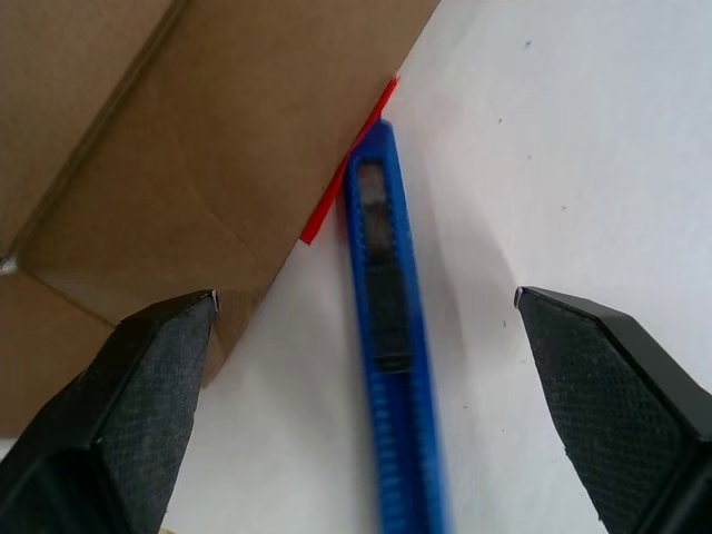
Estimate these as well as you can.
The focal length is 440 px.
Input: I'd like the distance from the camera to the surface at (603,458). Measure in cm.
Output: Around 7.1 centimeters
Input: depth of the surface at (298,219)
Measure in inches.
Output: Around 4.3 inches
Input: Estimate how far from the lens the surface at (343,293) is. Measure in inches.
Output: Around 4.4 inches
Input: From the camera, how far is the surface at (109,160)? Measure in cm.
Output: Around 10.6 centimeters
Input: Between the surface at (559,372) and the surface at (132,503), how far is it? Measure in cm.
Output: Around 7.7 centimeters
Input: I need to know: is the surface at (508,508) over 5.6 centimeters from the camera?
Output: Yes
